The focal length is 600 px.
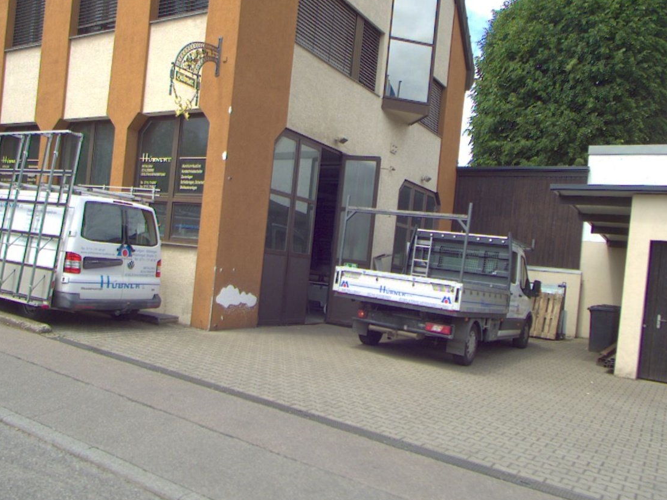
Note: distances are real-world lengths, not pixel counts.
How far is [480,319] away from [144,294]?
5.46 m

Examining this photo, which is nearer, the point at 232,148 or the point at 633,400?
the point at 633,400

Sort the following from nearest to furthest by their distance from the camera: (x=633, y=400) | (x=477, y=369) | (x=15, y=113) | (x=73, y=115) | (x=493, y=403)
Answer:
1. (x=493, y=403)
2. (x=633, y=400)
3. (x=477, y=369)
4. (x=73, y=115)
5. (x=15, y=113)

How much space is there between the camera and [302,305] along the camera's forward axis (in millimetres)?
12359

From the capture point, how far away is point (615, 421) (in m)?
7.26

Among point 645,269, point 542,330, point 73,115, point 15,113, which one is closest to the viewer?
point 645,269

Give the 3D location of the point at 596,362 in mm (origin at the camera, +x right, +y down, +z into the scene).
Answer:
(5380, 2242, 12520)

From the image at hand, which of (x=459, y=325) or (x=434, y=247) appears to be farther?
(x=434, y=247)

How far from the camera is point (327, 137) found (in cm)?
1263

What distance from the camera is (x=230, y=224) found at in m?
10.0

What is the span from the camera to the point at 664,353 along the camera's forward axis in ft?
36.2

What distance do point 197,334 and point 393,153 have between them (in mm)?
7953

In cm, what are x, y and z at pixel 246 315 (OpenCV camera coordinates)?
(-157, 113, 1056)

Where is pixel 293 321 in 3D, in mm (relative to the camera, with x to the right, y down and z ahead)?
(-822, 1396, 12013)

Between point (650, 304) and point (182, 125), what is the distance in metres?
9.12

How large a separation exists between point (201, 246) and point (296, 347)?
7.71ft

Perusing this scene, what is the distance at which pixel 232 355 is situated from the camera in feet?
26.3

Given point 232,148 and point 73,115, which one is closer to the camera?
point 232,148

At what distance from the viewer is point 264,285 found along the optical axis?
36.6 ft

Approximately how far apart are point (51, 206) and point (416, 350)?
6624 millimetres

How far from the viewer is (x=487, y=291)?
9.81 m

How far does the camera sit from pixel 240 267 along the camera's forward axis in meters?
10.3

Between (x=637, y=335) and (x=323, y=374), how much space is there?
6612mm
